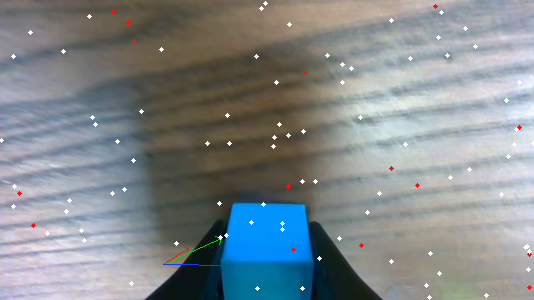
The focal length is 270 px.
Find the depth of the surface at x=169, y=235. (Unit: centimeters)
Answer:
10.3 centimeters
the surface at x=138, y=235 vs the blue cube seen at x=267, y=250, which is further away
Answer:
The surface at x=138, y=235
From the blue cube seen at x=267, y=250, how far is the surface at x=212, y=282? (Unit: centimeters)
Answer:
1.7 centimeters
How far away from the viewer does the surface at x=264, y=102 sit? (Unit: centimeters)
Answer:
8.1 centimeters
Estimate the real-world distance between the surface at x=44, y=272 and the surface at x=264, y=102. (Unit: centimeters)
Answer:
11.7 centimeters
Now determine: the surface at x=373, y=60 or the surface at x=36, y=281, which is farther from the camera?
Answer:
The surface at x=36, y=281
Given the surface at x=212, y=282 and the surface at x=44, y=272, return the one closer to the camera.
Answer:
The surface at x=212, y=282
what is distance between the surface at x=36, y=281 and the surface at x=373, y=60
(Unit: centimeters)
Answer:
15.6 centimeters
